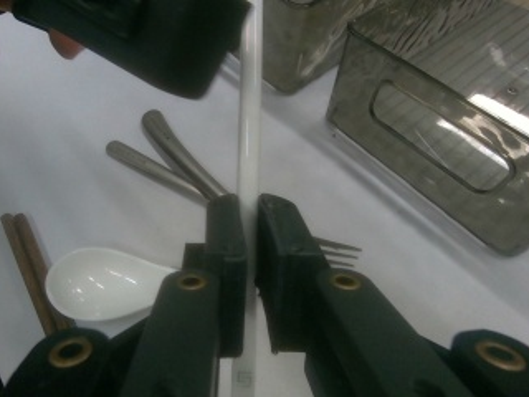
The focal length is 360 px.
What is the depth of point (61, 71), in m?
0.32
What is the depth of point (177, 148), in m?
0.26
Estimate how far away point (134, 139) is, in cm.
27.5
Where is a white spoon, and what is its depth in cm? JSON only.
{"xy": [103, 283], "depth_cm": 20.3}
